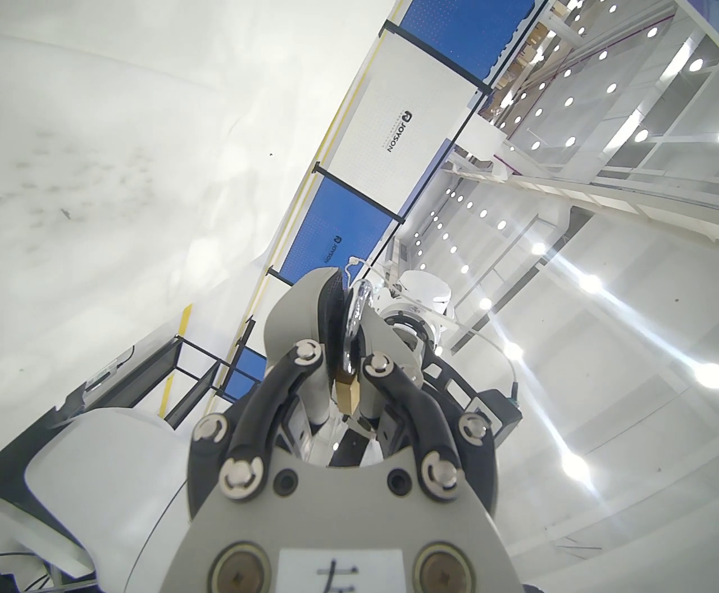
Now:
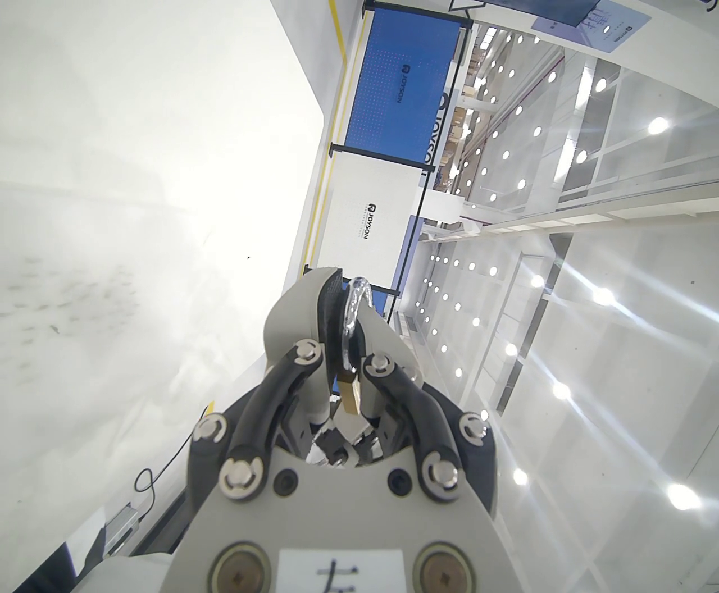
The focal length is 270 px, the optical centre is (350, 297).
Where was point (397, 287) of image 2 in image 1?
[405, 215]
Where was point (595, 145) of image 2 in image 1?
[659, 129]
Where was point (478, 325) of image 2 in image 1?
[465, 273]
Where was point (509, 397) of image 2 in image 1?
[466, 342]
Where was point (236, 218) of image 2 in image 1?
[269, 106]
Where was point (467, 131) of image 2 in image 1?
[540, 57]
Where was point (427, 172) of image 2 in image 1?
[481, 92]
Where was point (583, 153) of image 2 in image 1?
[644, 132]
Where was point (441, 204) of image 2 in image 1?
[480, 134]
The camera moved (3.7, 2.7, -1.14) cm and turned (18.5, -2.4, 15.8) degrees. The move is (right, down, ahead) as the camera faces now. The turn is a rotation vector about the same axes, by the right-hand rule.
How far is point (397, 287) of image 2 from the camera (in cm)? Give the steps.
Same point in image 1: (405, 215)
Lens distortion: small
Without the rotation = (405, 215) rotated by (-18.5, 2.4, -15.8) degrees = (402, 291)
Parallax in x = 402 - 397 = 5 px, too small to triangulate
Depth by eye ~ 346.9 cm
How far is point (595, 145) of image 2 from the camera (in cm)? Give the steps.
Same point in image 1: (659, 129)
Lens distortion: too large to triangulate
Depth by eye ~ 359.7 cm
